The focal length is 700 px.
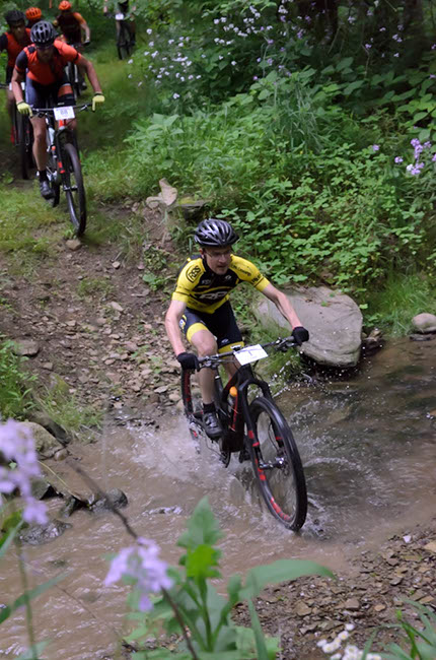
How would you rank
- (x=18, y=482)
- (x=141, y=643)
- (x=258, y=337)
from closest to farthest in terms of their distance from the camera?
(x=18, y=482)
(x=141, y=643)
(x=258, y=337)

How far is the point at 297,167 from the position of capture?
840cm

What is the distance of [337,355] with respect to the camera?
674 centimetres

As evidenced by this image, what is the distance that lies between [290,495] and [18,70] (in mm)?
5949

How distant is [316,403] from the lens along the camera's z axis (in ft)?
20.9

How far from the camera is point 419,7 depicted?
977cm

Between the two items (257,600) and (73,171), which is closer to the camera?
(257,600)

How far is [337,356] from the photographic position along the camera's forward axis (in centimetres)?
673

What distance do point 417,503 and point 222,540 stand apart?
131 centimetres

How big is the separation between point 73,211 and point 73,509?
454 centimetres

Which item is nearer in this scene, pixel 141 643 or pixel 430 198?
pixel 141 643

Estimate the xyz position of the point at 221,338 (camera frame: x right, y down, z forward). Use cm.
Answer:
(3, 7, 534)

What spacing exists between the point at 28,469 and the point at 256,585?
69cm

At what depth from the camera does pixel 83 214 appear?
27.2 ft

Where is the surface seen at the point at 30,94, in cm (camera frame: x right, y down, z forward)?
(-219, -274, 819)

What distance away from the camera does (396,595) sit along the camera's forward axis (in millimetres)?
3635

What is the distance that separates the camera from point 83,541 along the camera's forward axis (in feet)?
15.2

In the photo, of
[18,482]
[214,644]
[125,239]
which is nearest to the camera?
[18,482]

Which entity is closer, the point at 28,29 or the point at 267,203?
the point at 267,203

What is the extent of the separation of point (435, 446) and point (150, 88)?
7.61 metres

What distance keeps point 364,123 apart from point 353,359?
3.93 metres

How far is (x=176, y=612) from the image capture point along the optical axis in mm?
1227

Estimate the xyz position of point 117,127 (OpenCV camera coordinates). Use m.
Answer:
(-1.60, -3.22, 11.14)
